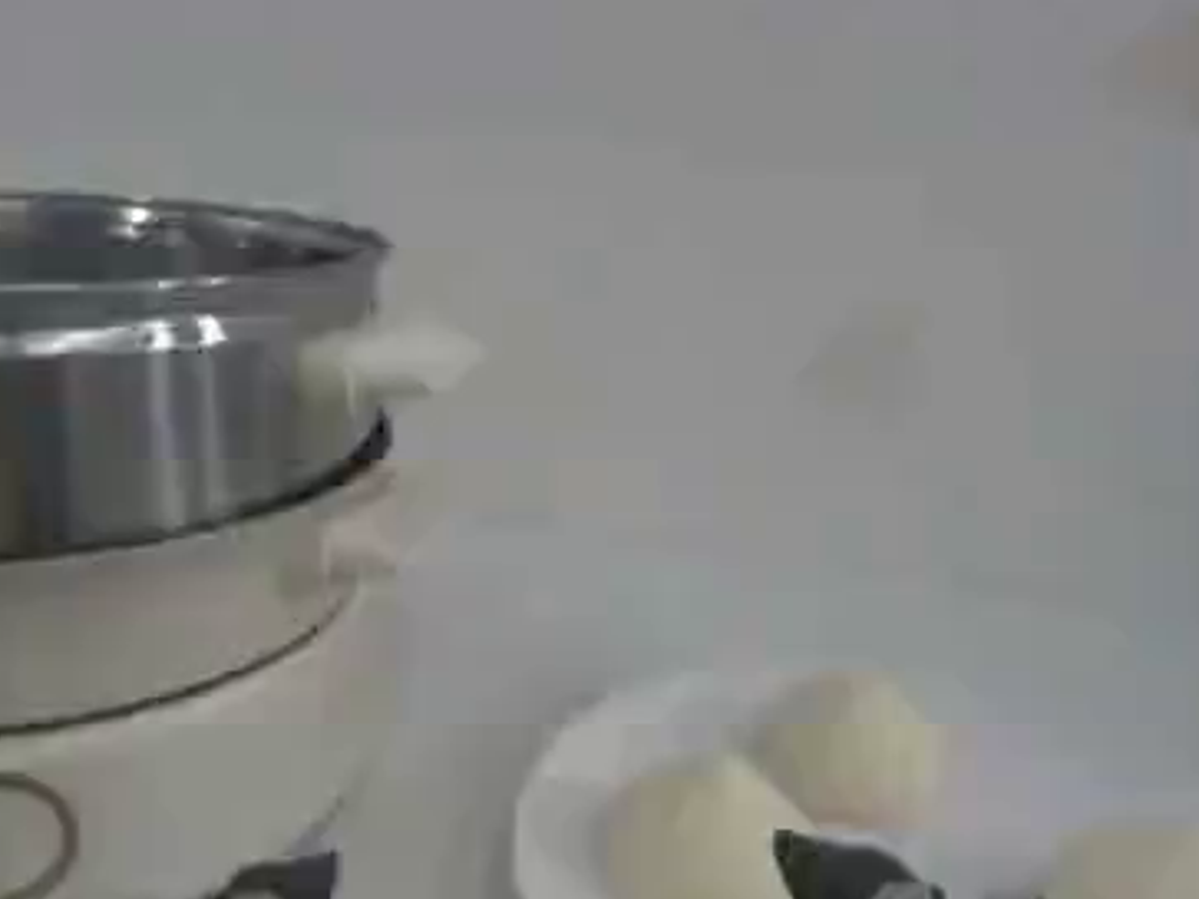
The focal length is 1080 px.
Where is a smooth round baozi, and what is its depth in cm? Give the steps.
Pixel: (843, 742)
Endpoints: (788, 692), (924, 817)
Apparent size = sqrt((924 - 788)^2 + (817 - 692)^2) = 185 px
True size ≈ 8.4 cm
Distance = focal length * true size / apparent size = 1080 * 8.4 / 185 = 49.0 cm
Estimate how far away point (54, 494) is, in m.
0.30
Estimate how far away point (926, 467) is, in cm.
72.7
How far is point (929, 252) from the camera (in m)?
0.68
